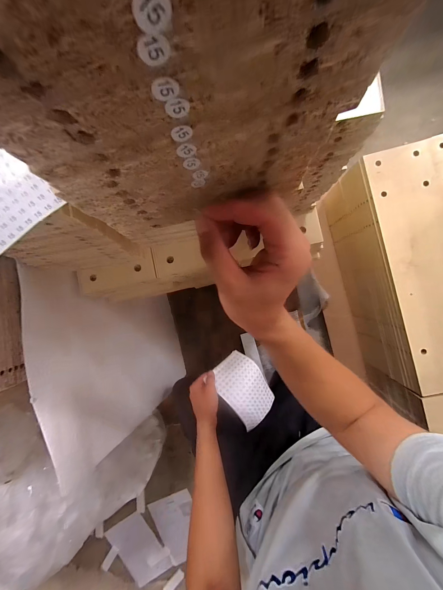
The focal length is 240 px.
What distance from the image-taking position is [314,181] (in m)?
0.332

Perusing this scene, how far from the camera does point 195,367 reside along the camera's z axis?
987 mm

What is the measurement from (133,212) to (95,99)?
0.103 m

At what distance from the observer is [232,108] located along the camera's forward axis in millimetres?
103

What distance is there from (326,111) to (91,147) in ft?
0.371

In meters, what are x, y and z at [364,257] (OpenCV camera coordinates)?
(0.433, -0.115, 0.723)

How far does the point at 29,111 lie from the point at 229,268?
0.428 ft

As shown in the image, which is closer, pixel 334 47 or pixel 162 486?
pixel 334 47

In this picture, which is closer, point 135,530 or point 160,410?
point 160,410

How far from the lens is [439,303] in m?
0.619

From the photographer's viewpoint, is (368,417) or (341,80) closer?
(341,80)

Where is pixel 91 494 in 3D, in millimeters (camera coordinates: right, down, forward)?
(-352, 542, 647)

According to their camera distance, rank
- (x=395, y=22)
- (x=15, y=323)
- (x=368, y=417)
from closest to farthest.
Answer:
1. (x=395, y=22)
2. (x=368, y=417)
3. (x=15, y=323)

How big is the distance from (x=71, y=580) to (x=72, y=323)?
1.537m

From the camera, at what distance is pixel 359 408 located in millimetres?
292

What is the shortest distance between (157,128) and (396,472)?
33.8cm

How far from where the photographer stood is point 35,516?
0.550m

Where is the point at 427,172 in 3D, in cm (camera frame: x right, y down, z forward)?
(53.6, -31.9, 62.1)

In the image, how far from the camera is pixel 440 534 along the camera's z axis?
6.91 inches

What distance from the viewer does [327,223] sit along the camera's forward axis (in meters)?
0.925

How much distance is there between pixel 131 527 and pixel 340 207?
1.662 m

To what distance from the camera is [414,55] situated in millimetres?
1091

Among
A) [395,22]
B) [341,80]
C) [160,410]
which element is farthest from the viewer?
[160,410]
